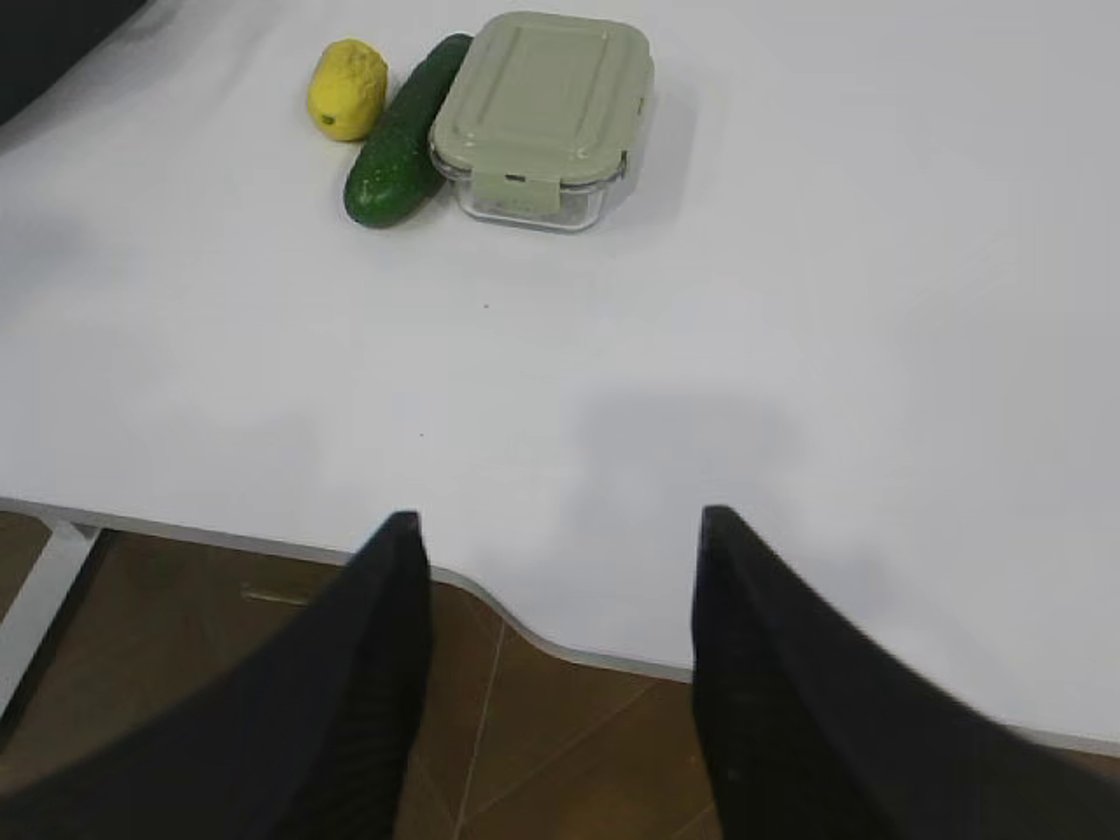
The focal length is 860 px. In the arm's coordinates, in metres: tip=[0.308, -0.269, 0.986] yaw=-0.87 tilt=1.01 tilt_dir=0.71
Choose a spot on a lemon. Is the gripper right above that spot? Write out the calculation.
Lemon: pixel (349, 86)
Spot straight below the gripper: (550, 807)
Gap right in the picture: about -0.113 m
Gap up in the picture: about 0.376 m
Picture right, in the arm's axes = (cos(yaw), sin(yaw)) = (cos(-0.87), sin(-0.87)) = (0.645, -0.764)
Picture up, in the arm's axes = (-sin(yaw), cos(yaw)) = (0.764, 0.645)
Move = gap right * picture right + gap up * picture up = -0.113 * (0.645, -0.764) + 0.376 * (0.764, 0.645) = (0.214, 0.329) m
New position = tip + move = (0.308, -0.269) + (0.214, 0.329) = (0.522, 0.060) m
Distance to move = sqrt(0.214^2 + 0.329^2) = 0.392 m
Lined up (within 0.02 m)? 0.392 >= 0.02, so no
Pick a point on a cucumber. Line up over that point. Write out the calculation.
Cucumber: pixel (401, 154)
Spot straight below the gripper: (550, 807)
Gap right in the picture: about -0.078 m
Gap up in the picture: about 0.321 m
Picture right, in the arm's axes = (cos(yaw), sin(yaw)) = (cos(-0.87), sin(-0.87)) = (0.645, -0.764)
Picture up, in the arm's axes = (-sin(yaw), cos(yaw)) = (0.764, 0.645)
Move = gap right * picture right + gap up * picture up = -0.078 * (0.645, -0.764) + 0.321 * (0.764, 0.645) = (0.195, 0.267) m
New position = tip + move = (0.308, -0.269) + (0.195, 0.267) = (0.503, -0.002) m
Distance to move = sqrt(0.195^2 + 0.267^2) = 0.331 m
Already lined up (within 0.02 m)? 0.331 >= 0.02, so no
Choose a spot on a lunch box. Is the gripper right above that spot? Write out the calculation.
Lunch box: pixel (539, 114)
Spot straight below the gripper: (550, 807)
Gap right in the picture: about -0.002 m
Gap up in the picture: about 0.321 m
Picture right, in the arm's axes = (cos(yaw), sin(yaw)) = (cos(-0.87), sin(-0.87)) = (0.645, -0.764)
Picture up, in the arm's axes = (-sin(yaw), cos(yaw)) = (0.764, 0.645)
Move = gap right * picture right + gap up * picture up = -0.002 * (0.645, -0.764) + 0.321 * (0.764, 0.645) = (0.244, 0.209) m
New position = tip + move = (0.308, -0.269) + (0.244, 0.209) = (0.552, -0.060) m
Distance to move = sqrt(0.244^2 + 0.209^2) = 0.321 m
Lined up (within 0.02 m)? 0.321 >= 0.02, so no
